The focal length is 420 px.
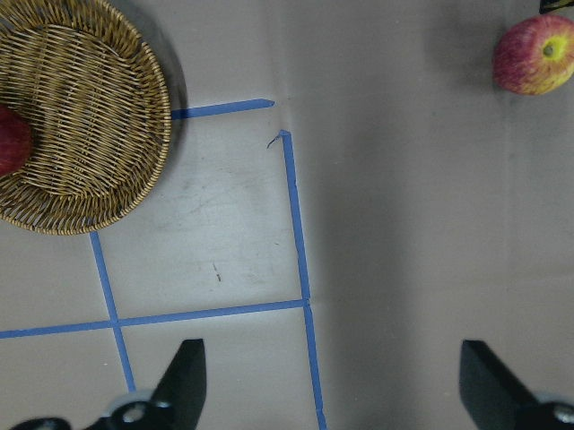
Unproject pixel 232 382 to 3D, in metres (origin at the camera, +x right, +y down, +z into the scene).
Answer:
(-0.081, 0.218, 0.542)

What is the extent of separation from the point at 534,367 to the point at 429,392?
136 mm

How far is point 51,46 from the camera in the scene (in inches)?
16.79

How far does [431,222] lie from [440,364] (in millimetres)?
191

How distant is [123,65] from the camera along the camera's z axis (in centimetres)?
43.1

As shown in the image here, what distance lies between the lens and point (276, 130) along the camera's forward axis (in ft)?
1.491

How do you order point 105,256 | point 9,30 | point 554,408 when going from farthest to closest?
point 105,256, point 9,30, point 554,408

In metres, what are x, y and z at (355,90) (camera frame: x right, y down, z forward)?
(0.064, -0.132, 0.442)

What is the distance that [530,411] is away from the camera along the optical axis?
0.327 ft

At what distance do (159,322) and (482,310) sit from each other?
0.398m

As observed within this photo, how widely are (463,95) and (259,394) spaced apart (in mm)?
438

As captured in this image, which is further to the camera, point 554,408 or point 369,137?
point 369,137

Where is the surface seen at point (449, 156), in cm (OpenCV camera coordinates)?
(17.0, -6.4, 46.0)

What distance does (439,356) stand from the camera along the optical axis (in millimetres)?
529

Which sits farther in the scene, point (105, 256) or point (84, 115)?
point (105, 256)

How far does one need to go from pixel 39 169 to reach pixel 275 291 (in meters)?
0.300

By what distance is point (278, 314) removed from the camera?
0.515m

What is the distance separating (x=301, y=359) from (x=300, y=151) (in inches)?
10.36

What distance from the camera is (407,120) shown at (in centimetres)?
45.0

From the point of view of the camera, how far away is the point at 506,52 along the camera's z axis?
0.397 metres

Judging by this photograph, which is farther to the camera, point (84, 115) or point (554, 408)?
point (84, 115)

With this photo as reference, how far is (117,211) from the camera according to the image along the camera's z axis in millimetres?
450

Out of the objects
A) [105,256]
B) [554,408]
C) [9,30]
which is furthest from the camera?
[105,256]
